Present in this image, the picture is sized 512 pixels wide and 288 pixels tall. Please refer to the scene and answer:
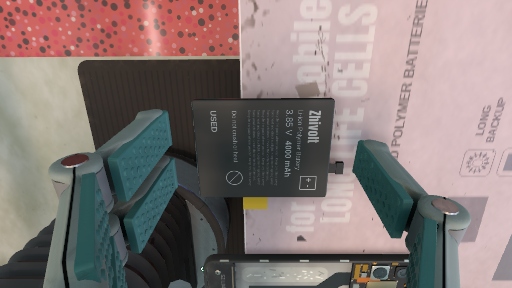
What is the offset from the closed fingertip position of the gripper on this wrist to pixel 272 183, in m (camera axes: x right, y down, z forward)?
(0.007, 0.015, 0.035)

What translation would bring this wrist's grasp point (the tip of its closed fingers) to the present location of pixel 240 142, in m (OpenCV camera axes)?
(-0.012, -0.010, 0.026)

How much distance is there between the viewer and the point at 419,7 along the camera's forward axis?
137 mm

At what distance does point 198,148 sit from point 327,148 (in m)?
0.07

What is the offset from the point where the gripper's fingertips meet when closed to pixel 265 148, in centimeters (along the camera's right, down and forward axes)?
(0.2, -0.7, 2.7)

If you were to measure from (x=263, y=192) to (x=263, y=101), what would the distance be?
0.06m

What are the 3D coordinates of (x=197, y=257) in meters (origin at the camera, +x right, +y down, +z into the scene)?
(-0.181, 0.350, 0.849)

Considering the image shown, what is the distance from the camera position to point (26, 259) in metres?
0.52

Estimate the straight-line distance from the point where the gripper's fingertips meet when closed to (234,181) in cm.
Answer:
4.1

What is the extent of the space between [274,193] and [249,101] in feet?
0.20

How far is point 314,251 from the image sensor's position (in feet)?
0.62

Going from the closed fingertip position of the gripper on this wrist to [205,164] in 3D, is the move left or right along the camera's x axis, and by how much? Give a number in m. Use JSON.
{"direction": "left", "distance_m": 0.034}

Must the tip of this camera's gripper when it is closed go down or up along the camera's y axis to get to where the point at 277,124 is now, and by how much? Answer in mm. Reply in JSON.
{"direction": "up", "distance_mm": 20}

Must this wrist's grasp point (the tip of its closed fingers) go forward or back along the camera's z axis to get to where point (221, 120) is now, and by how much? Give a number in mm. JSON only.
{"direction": "forward", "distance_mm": 22}

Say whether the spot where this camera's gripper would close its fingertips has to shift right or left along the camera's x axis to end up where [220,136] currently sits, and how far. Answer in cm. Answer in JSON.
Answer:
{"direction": "left", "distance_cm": 2.4}

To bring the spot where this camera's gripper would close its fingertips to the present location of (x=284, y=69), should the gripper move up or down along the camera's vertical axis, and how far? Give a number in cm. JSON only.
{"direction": "up", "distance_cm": 4.9}

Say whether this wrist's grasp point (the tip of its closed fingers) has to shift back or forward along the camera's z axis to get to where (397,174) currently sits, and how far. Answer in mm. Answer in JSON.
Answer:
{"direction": "back", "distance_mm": 26}

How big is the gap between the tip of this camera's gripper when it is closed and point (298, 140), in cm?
3.5

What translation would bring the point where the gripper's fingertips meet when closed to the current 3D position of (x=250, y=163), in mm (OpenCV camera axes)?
(-7, 2, 31)

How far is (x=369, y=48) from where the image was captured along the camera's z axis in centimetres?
14.4
